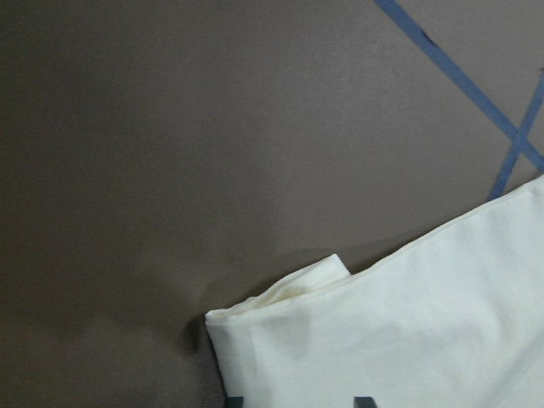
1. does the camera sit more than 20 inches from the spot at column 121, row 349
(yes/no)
No
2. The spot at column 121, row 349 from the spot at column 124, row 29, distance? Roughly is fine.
Roughly 5 inches
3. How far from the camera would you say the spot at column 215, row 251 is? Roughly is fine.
Roughly 7 inches
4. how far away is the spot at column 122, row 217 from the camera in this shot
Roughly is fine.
Roughly 7 inches
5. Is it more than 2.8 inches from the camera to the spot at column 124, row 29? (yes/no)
Yes
